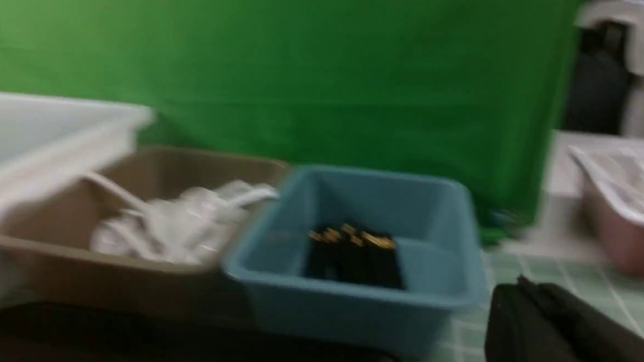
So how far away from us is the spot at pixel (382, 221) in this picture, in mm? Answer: I'd say 675 millimeters.
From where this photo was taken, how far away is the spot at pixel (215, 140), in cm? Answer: 73.5 centimeters.
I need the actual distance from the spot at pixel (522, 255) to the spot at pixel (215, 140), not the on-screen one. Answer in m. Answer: Somewhere around 0.463 meters.
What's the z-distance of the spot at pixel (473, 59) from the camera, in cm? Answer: 62.0 centimeters.
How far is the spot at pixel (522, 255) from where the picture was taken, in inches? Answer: Roughly 26.5 inches.
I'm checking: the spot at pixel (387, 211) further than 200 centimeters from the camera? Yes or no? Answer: no
